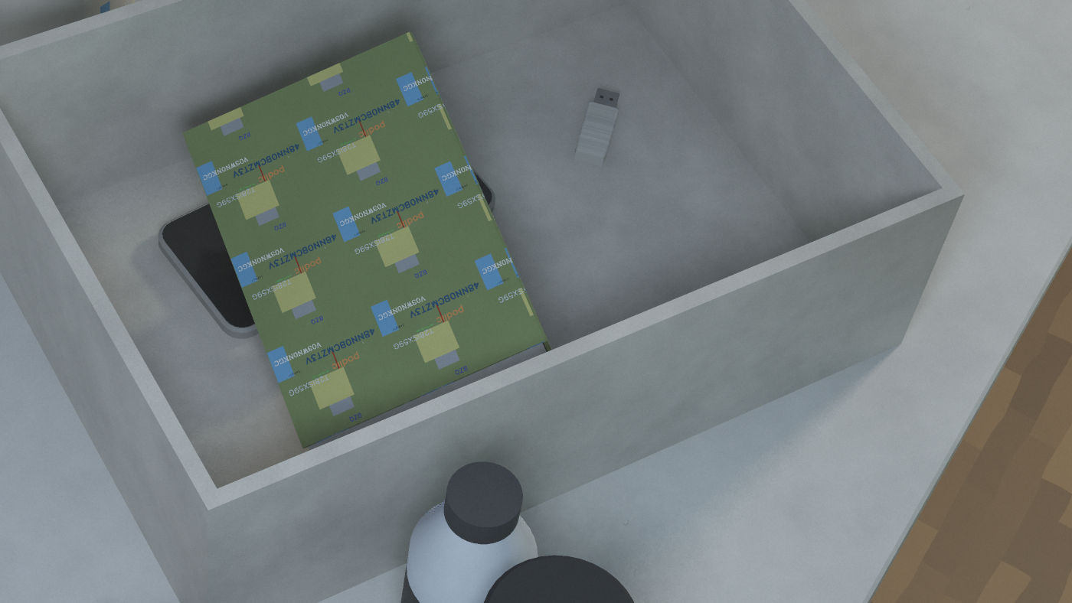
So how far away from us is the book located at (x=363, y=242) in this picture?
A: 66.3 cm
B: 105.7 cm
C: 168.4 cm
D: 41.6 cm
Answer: B
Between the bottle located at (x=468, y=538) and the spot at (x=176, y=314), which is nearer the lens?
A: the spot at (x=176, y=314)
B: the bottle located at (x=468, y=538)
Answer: B
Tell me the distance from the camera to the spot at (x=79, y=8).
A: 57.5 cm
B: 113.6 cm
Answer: B
